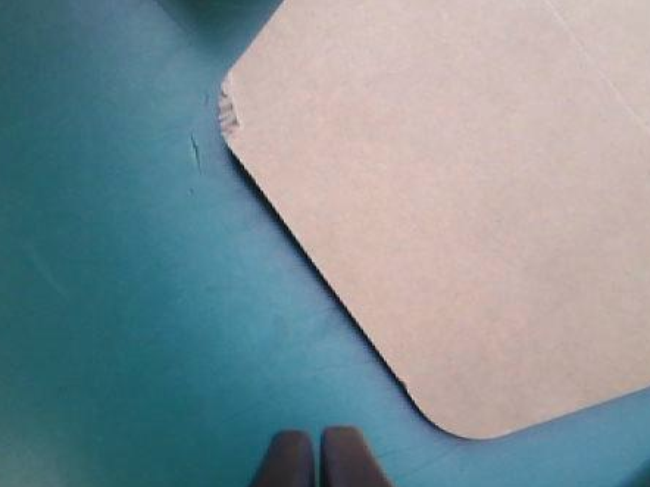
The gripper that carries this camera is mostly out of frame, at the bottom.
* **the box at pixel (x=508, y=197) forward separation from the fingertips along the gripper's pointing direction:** 10 centimeters
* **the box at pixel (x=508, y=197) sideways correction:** right 6 centimeters
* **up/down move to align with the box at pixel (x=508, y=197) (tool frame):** up 2 centimeters
